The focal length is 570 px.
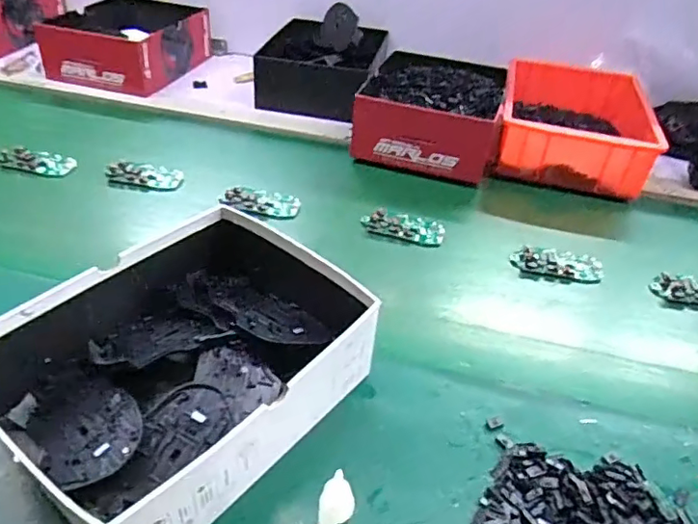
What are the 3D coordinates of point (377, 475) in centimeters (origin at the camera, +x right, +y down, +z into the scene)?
(2.1, 15.9, 42.2)

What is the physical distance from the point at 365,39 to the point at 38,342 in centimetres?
73.5

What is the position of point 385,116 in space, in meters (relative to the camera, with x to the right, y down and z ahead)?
(0.047, -0.192, 0.742)

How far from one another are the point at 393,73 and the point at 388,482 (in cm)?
63.9

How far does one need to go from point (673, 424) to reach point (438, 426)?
20.3 cm

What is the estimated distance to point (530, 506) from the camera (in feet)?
1.33

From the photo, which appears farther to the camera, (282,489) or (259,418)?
(282,489)

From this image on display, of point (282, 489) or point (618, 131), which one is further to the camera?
point (618, 131)

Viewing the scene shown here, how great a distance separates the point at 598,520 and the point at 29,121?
0.84m

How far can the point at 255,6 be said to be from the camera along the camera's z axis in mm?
1313

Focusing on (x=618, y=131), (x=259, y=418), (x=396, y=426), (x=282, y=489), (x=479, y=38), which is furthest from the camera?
(x=479, y=38)

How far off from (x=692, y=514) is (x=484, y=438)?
0.15 meters

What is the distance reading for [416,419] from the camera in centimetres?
46.3

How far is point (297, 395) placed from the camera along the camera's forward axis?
383 mm

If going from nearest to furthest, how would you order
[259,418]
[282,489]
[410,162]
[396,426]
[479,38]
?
[259,418], [282,489], [396,426], [410,162], [479,38]

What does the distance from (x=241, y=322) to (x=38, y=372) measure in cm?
15.9

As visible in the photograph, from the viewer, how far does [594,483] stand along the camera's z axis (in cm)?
41.7

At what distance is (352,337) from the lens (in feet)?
1.42

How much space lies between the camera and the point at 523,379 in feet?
1.64

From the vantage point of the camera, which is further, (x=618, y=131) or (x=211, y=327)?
(x=618, y=131)

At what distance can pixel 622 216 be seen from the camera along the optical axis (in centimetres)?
76.5

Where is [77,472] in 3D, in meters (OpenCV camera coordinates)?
(-0.184, 0.143, 0.383)

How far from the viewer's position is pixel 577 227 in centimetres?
79.6
